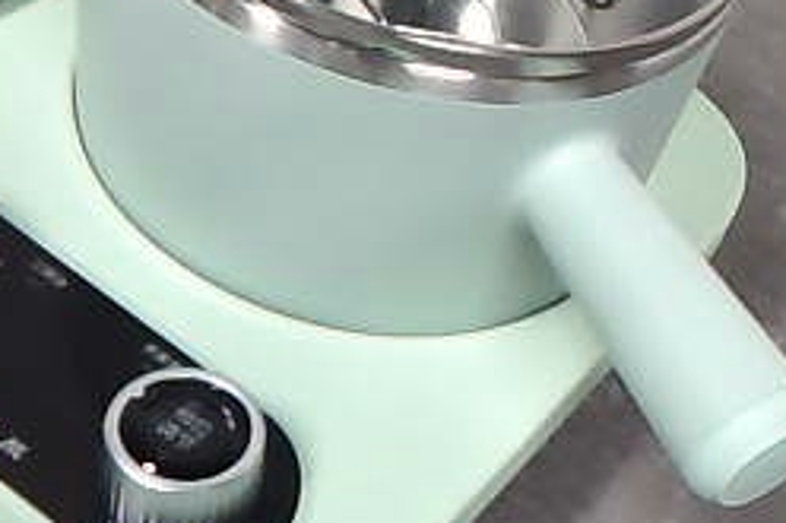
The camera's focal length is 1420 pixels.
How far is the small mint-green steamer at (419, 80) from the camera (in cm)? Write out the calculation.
Physical size: about 15.2 cm
Opposite edges: (81, 121), (710, 45)
Size in the image = sqrt((710 - 81)^2 + (121 - 45)^2) = 634 px
Depth = focal length * physical size / size in the image = 1420 * 15.2 / 634 = 34.0 cm
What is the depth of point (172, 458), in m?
0.293
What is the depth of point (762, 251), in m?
0.488
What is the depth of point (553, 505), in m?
0.400
